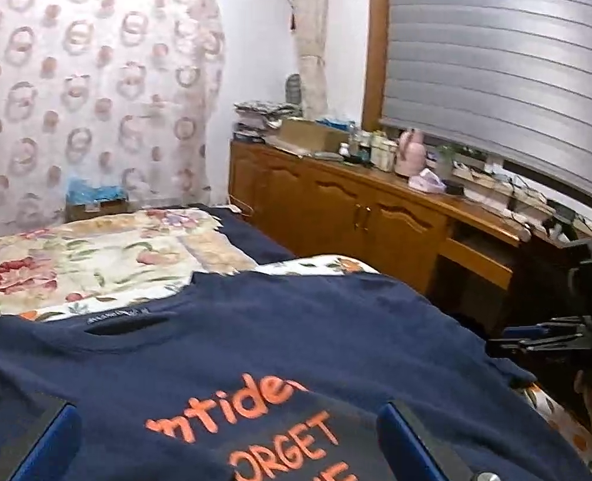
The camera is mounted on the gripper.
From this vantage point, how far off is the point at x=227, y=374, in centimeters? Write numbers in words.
twenty-four centimetres

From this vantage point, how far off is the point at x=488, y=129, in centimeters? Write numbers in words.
one hundred forty-four centimetres

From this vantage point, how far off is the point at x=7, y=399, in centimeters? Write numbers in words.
sixteen centimetres

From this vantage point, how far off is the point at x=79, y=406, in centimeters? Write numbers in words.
eighteen centimetres

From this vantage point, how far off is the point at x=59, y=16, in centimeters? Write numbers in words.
one hundred thirty centimetres

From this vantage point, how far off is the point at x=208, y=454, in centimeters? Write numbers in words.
seventeen centimetres

